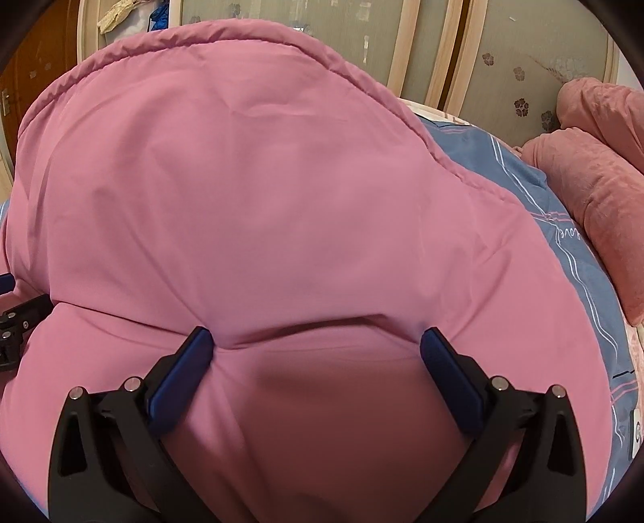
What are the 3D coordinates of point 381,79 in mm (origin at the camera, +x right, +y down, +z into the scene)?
(195, -566, 594)

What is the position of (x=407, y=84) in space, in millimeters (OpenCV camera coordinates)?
(287, -572, 605)

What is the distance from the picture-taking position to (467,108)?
60.5cm

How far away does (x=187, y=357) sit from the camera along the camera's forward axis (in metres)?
0.084

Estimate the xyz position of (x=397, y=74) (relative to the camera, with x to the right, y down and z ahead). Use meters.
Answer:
(0.242, -0.577, 0.566)

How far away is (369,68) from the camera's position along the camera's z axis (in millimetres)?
571

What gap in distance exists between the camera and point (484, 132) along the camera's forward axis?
1.487 feet

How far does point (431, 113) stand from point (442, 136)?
0.686 feet

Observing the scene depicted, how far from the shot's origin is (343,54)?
54.3cm

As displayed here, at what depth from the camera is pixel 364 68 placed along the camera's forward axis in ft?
1.879

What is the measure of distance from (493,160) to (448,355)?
49.5 cm

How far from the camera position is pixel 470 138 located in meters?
0.435

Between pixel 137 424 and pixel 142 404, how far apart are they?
0.54 inches

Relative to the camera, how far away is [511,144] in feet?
2.142

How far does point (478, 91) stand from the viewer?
546mm
